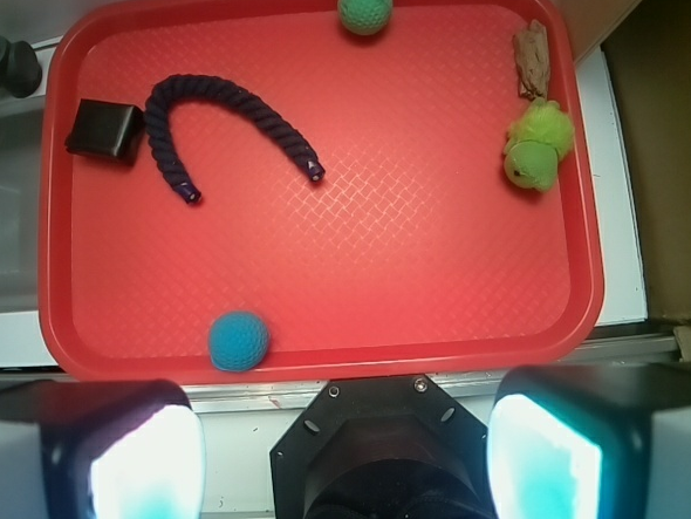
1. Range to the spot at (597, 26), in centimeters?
26.5cm
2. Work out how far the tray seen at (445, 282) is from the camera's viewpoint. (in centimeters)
28.3cm
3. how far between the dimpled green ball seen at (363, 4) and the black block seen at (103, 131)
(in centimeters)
21.2cm
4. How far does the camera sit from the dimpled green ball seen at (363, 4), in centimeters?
27.4cm
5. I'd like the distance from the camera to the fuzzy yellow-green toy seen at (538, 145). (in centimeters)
27.0cm
